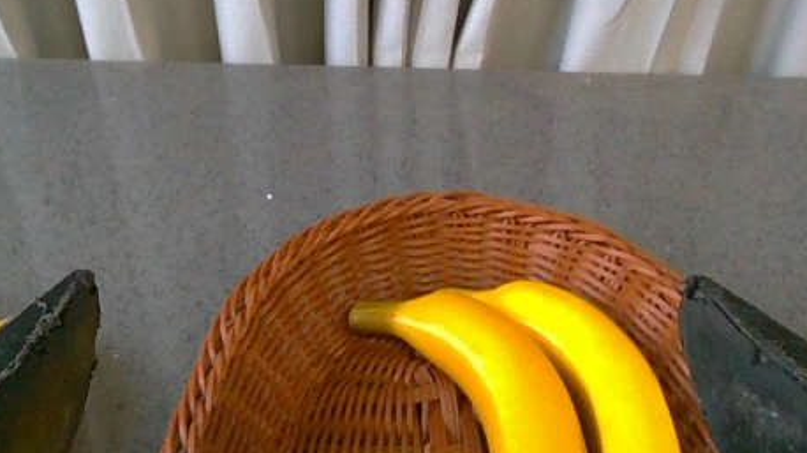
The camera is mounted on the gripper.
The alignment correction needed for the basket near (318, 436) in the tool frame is 0.015 m left and 0.216 m down.
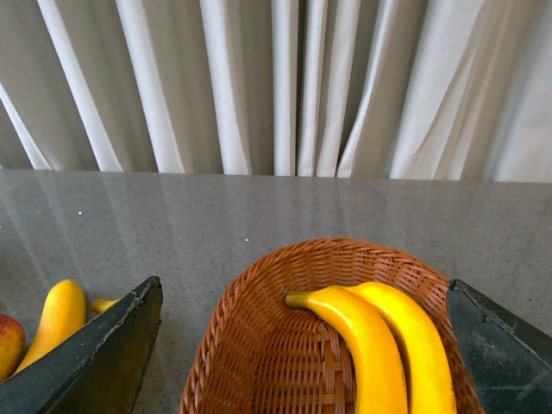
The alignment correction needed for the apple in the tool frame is 0.251 m left and 0.182 m down.
